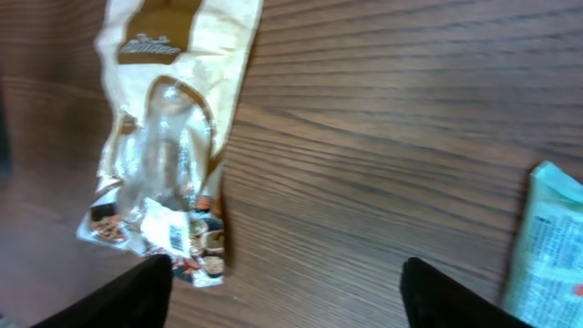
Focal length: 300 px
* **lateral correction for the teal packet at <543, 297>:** right
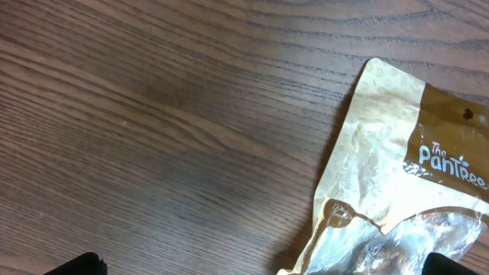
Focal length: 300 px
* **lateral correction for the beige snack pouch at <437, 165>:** right
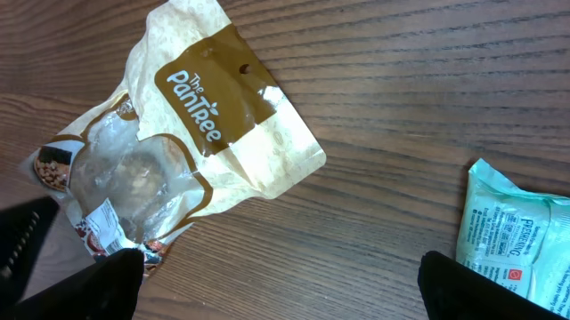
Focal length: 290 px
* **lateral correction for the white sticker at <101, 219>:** left
